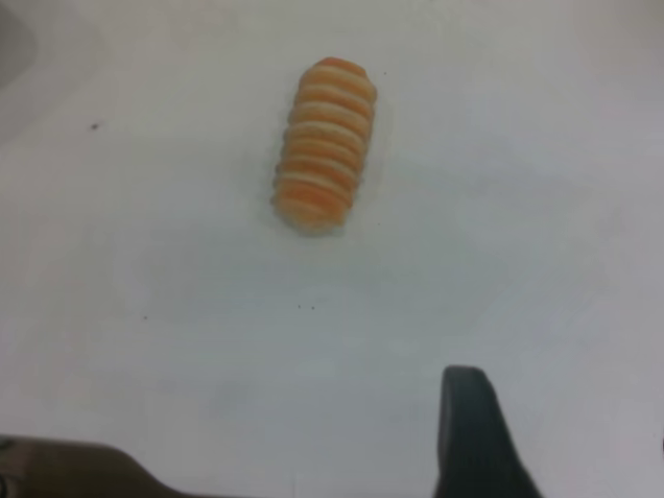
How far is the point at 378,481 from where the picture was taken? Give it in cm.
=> 39.4 cm
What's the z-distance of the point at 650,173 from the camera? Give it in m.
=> 0.496 m
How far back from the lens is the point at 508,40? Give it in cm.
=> 55.5 cm
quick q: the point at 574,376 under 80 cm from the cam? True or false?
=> true
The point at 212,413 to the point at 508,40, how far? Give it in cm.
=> 39.5 cm
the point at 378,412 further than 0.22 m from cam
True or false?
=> true
